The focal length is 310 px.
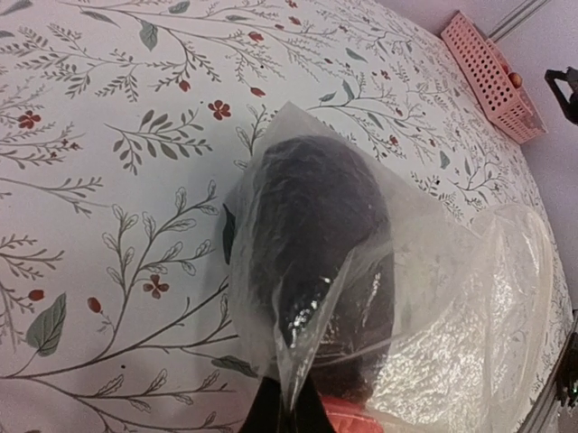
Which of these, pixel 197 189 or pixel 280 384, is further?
pixel 197 189

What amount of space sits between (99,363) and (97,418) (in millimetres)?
28

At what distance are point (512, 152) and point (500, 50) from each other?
34.2cm

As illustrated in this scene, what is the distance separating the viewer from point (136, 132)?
0.166 meters

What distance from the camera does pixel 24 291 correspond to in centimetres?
10.7

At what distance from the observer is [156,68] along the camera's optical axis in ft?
0.618

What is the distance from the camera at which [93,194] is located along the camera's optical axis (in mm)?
142

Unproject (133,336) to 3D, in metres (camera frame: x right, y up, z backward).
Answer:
(-0.073, -0.060, -0.127)

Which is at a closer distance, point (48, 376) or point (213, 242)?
point (48, 376)

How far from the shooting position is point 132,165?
0.158 metres

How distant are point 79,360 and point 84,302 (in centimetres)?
2.8

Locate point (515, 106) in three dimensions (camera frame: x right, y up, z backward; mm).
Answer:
(430, 198, -444)

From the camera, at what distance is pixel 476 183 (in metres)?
0.353

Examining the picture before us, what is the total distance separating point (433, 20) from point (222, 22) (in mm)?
558

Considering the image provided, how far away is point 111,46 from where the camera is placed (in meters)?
0.177

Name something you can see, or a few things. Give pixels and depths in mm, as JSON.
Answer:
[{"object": "pink slatted basket", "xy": [492, 78], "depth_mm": 473}]

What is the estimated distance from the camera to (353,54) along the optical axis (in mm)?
320

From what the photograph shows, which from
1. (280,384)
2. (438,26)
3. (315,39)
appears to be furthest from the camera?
(438,26)
